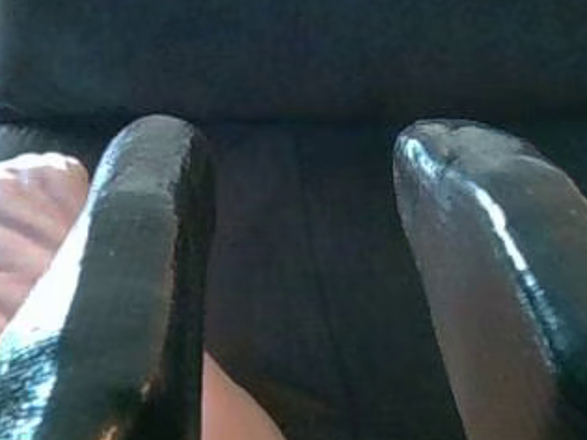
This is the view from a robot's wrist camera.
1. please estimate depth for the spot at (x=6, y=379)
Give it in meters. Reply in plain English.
The distance between the lens and the spot at (x=6, y=379) is 0.059 meters.
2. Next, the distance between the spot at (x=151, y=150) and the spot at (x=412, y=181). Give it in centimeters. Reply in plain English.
The straight-line distance between the spot at (x=151, y=150) and the spot at (x=412, y=181) is 3.3 centimeters.
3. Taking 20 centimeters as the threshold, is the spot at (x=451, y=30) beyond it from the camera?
Yes
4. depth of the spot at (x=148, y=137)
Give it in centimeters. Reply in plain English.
Relative to the camera, the spot at (x=148, y=137) sits at a depth of 8.8 centimeters.
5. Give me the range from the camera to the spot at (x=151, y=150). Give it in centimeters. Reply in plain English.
In this image, the depth of the spot at (x=151, y=150) is roughly 8.3 centimeters.
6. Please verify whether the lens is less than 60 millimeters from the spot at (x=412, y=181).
No
